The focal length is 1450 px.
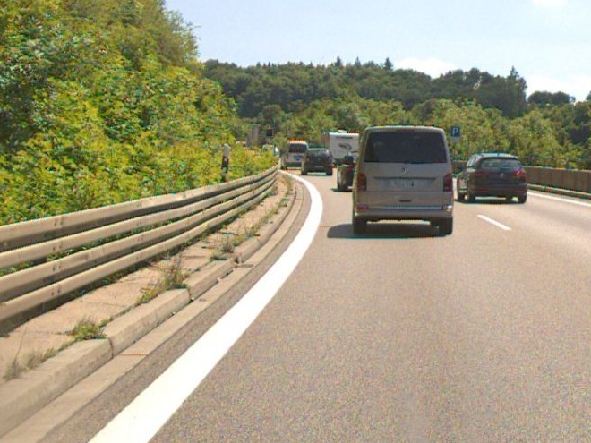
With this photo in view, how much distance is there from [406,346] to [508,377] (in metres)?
1.67

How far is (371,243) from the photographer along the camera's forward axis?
24151mm

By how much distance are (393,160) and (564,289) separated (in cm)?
1001

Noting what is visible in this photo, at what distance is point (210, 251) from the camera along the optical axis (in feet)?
65.1

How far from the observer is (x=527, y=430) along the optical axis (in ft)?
26.5

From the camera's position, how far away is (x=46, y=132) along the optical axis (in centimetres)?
1882

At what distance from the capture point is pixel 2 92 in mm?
17789

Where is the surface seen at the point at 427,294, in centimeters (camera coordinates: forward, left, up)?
(1553, -142, -75)

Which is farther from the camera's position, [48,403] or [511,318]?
[511,318]

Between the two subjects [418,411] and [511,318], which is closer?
[418,411]

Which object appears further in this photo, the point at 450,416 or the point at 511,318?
the point at 511,318

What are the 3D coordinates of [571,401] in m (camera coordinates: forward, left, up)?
(8.87, -1.70, -1.06)

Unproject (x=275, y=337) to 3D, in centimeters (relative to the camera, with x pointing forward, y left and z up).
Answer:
(1217, 16, -92)

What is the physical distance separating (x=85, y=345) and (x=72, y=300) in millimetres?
2471

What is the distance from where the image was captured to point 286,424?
831 cm

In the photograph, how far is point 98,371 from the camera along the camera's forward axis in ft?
33.9

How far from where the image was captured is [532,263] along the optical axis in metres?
19.7

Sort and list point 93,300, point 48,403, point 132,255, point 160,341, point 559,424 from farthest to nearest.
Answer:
point 132,255 → point 93,300 → point 160,341 → point 48,403 → point 559,424

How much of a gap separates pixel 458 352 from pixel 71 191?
6.34 meters

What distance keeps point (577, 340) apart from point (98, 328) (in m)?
3.78

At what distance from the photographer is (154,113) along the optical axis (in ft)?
92.8

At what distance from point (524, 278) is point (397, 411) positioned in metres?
9.33

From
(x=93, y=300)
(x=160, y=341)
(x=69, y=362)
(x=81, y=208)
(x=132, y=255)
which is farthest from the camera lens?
(x=132, y=255)
